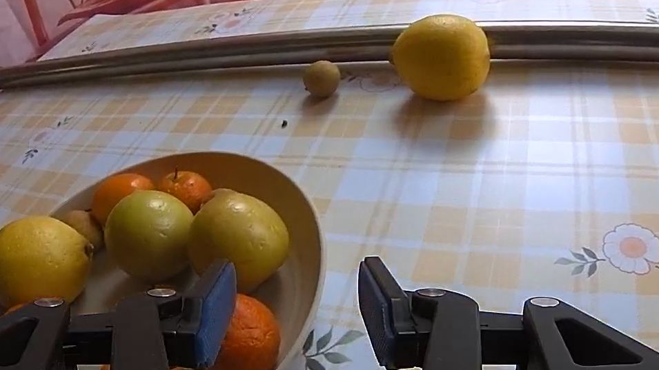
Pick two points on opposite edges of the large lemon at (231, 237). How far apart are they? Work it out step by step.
Actual span: about 4.5 cm
Edge pixels: (193, 221), (284, 260)
Span in the image = sqrt((284 - 193)^2 + (260 - 221)^2) = 99 px
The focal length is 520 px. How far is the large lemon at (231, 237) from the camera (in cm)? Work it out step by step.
Depth = focal length * actual span / span in the image = 520 * 4.5 / 99 = 23.6 cm
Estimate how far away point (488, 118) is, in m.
0.30
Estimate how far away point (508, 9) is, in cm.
41.2
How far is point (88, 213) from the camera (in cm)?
29.4
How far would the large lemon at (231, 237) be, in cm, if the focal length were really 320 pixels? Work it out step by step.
Depth = focal length * actual span / span in the image = 320 * 4.5 / 99 = 14.5 cm
